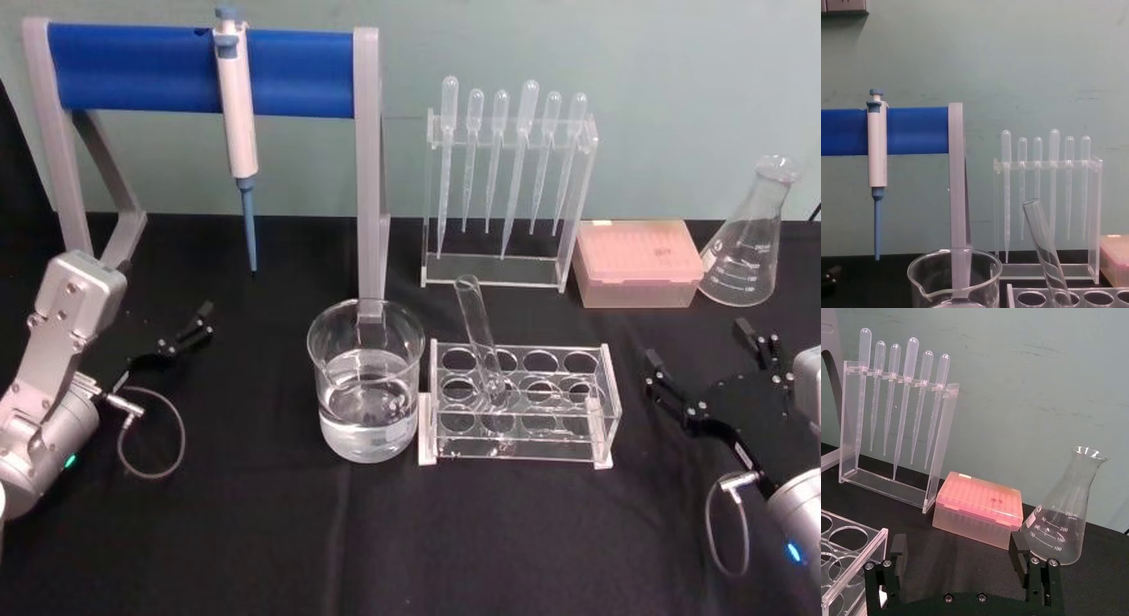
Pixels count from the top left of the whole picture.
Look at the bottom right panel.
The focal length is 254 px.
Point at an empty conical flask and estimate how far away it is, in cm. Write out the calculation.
Position in the image: (1061, 519)
Endpoints: (1045, 560), (1076, 446)
Apparent span = sqrt((1076 - 1045)^2 + (560 - 446)^2) = 118 px
Physical span: about 15.1 cm
Distance from the camera = focal length * physical span / apparent span = 254 * 15.1 / 118 = 32.5 cm
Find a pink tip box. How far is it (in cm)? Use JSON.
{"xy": [978, 507], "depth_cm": 32.7}
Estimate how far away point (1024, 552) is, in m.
0.147
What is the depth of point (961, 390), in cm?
71.8
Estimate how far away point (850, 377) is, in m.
0.350
